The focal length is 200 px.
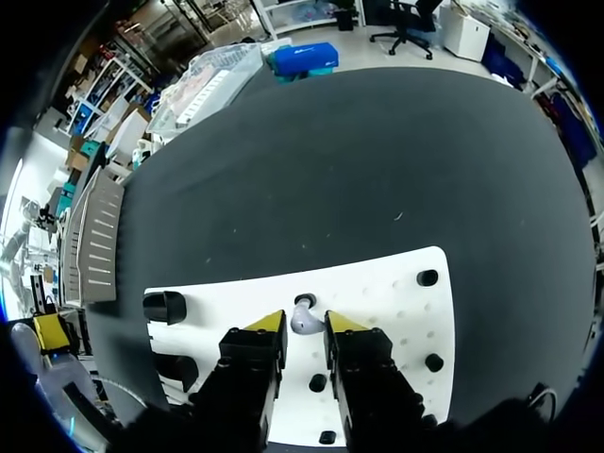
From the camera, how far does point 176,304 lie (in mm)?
132

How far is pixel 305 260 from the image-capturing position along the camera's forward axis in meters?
0.14

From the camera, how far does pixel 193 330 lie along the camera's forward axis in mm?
146

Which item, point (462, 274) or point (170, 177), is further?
point (170, 177)

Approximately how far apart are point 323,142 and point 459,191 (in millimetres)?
126

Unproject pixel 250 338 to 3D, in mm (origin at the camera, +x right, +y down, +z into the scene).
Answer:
(-25, 45, 78)

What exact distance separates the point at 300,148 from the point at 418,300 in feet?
0.51

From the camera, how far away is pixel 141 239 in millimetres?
208

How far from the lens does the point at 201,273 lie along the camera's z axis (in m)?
0.17

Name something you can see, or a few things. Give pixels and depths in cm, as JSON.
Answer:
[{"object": "loose earbud", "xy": [302, 324], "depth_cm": 8.6}, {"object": "white board", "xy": [377, 293], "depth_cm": 12.0}]

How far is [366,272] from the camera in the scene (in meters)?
0.12

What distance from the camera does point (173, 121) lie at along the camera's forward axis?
0.52 m

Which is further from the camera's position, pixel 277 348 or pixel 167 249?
pixel 167 249

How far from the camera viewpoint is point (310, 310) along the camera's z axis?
0.416ft

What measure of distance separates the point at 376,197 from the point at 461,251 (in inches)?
3.13

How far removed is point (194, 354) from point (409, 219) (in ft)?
0.71

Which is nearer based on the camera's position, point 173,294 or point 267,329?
point 267,329

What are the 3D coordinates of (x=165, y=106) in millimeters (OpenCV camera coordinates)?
(-619, -577, 568)
